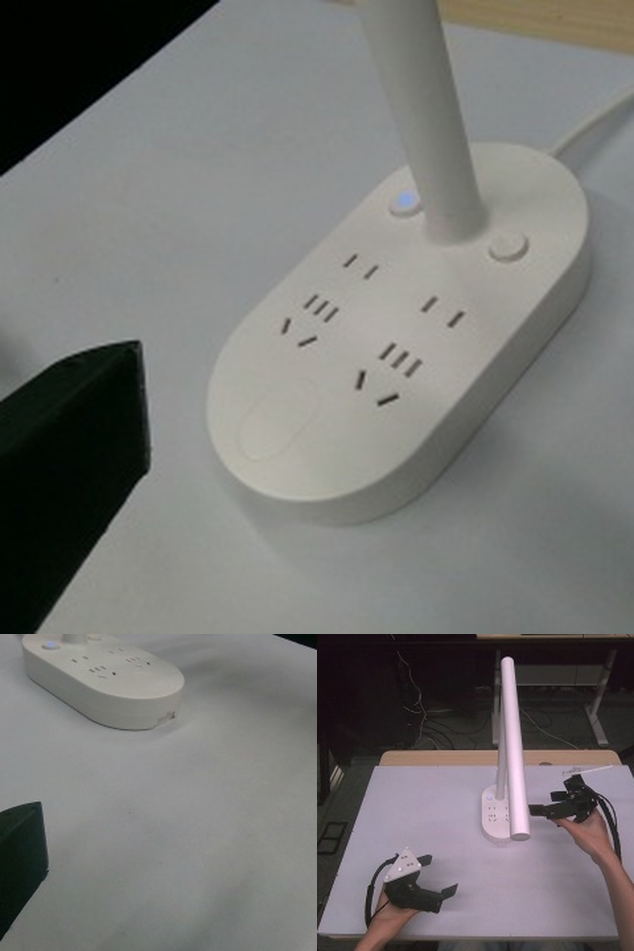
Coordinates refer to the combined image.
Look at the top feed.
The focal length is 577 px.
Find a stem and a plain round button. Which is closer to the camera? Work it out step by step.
Stem: at (423, 106), depth ≈ 18.0 cm
Plain round button: at (511, 247), depth ≈ 21.5 cm
Comparison: 18.0 < 21.5
Closer to the camera: stem
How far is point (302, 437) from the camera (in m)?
0.20
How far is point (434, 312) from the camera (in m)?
0.21
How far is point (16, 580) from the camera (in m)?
0.06
